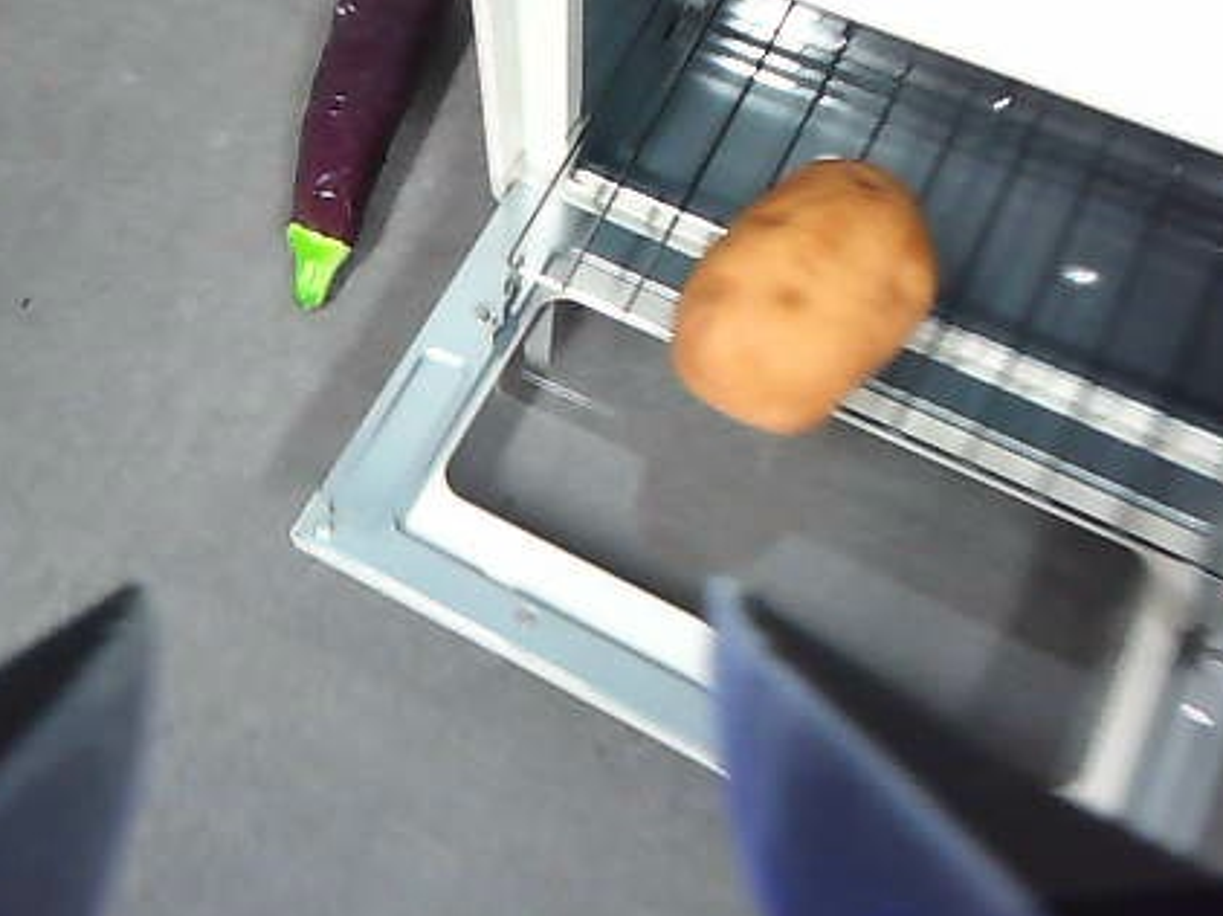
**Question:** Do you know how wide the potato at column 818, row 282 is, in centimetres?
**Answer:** 5.7

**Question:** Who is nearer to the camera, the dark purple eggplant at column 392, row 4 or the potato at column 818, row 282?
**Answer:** potato

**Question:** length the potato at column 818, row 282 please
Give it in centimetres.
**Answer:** 8.3

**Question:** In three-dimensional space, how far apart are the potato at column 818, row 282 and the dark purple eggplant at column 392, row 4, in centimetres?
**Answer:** 24.3

